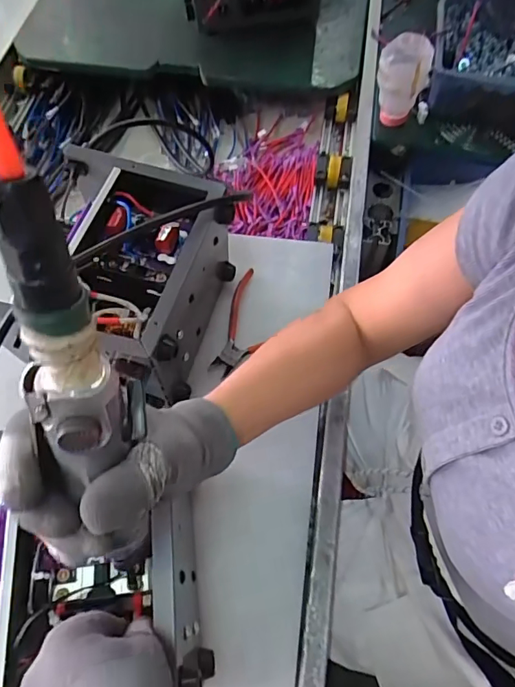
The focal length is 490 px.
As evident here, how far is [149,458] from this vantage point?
244mm

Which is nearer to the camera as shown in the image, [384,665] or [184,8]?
[384,665]

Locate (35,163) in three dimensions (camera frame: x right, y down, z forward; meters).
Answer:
(-0.364, -0.294, 0.798)

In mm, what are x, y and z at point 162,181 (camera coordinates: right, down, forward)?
(-98, -167, 501)

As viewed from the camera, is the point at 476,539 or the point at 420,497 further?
the point at 420,497

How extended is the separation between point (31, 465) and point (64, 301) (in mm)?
98

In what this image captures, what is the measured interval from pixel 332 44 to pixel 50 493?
2.834 feet

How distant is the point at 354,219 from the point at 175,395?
0.350m

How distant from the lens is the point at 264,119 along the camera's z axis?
2.805ft

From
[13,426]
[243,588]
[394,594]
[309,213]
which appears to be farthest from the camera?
[309,213]

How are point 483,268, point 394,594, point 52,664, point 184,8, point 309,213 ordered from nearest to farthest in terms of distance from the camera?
1. point 52,664
2. point 483,268
3. point 394,594
4. point 309,213
5. point 184,8

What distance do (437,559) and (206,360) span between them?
12.61 inches

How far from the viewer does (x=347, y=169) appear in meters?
0.736

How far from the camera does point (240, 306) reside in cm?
62.1

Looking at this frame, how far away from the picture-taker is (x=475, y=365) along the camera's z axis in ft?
1.014

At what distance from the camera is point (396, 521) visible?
55.1 centimetres

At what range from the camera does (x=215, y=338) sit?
0.584 metres

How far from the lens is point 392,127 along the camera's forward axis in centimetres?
72.8

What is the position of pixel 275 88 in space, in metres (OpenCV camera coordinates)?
(0.033, -0.455, 0.868)

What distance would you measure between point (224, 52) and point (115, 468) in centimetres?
82.2

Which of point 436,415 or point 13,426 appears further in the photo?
point 436,415

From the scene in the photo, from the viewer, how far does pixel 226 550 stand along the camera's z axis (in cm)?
48.3

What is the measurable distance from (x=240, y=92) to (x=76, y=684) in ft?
2.855
